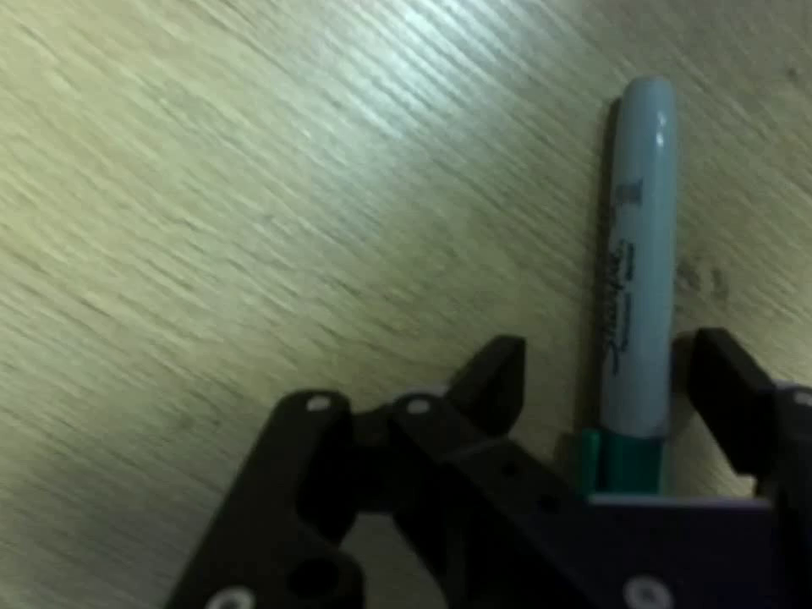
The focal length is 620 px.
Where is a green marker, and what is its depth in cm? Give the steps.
Position in the image: (642, 270)
Edges: (600, 284), (674, 290)
Size in pixels = √((674 − 600)² + (290 − 284)²) = 74 px
Actual size ≈ 1.9 cm
Depth = focal length × actual size / size in pixels = 620 × 1.9 / 74 = 15.9 cm
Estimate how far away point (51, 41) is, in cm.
14.3
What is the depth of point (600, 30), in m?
0.164
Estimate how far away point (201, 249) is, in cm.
15.3
